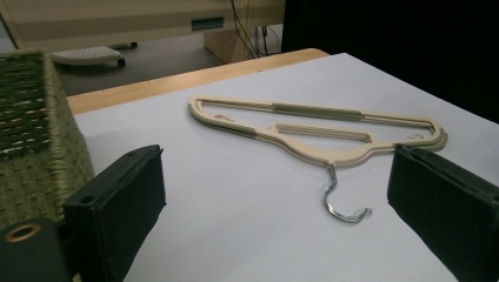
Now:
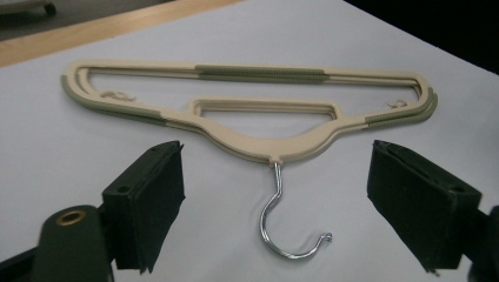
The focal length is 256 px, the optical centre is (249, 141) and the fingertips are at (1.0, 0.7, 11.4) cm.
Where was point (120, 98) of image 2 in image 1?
[227, 119]
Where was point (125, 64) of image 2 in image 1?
[226, 99]
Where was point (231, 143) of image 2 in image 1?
[301, 151]
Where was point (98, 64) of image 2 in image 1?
[208, 98]
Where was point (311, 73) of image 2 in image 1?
[351, 113]
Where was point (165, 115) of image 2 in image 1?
[256, 131]
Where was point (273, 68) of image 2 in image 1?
[324, 108]
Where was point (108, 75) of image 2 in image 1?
[213, 106]
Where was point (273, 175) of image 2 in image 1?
[329, 173]
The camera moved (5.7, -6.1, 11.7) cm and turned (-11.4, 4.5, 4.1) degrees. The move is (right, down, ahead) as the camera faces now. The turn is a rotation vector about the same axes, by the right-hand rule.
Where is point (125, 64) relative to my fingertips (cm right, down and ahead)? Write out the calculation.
Same point in image 1: (226, 99)
Lens distortion: small
Without the rotation = (226, 99) rotated by (11.4, -4.5, -4.1) degrees = (199, 46)
Parallax in x = 199 − 125 = 74 px
Pixels from centre = 199 − 249 = -50 px
Depth = (focal length × move right − pixels from centre × move ahead) ÷ parallax = (256 × 5.7 − (-50) × 11.7) ÷ 74 = (1459.2 − (-585)) ÷ 74 = 2044.2 ÷ 74 = 27.6 cm
Right of the camera ≈ -13.5 cm
Down from the camera ≈ -8.4 cm
Offset = (right, down, depth) − fingertips = (-13.5, -8.4, 27.6) − (1.0, 0.7, 11.4) = (-14.5, -9.1, 16.2) cm
If I closed now, would that point be between the fingertips? no
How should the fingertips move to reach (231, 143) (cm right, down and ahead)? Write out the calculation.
Same point in image 1: (301, 151)
Lens distortion: small
Without the rotation = (301, 151) rotated by (11.4, -4.5, -4.1) degrees = (280, 97)
Parallax in x = 280 − 231 = 49 px
Pixels from centre = 280 − 249 = 31 px
Depth = (focal length × move right − pixels from centre × move ahead) ÷ parallax = (256 × 5.7 − 31 × 11.7) ÷ 49 = (1459.2 − 362.7) ÷ 49 = 1096.5 ÷ 49 = 22.4 cm
Right of the camera = (x − centre x) × depth ÷ focal length = (231 − 249) × 22.4 ÷ 256 = -1.6 cm
Down from the camera = (y − centre y) × depth ÷ focal length = (143 − 141) × 22.4 ÷ 256 = 0.2 cm
Offset = (right, down, depth) − fingertips = (-1.6, 0.2, 22.4) − (1.0, 0.7, 11.4) = (-2.6, -0.5, 11.0) cm
If I closed now, would that point be between the fingertips? no
